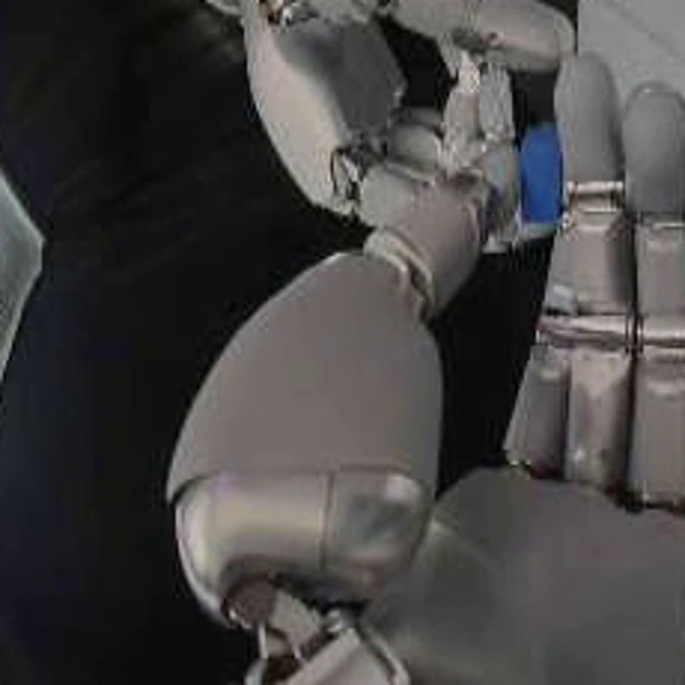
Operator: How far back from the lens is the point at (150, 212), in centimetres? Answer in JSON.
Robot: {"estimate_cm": 135.7}
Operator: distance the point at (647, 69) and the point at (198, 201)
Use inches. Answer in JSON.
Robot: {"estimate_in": 50.1}
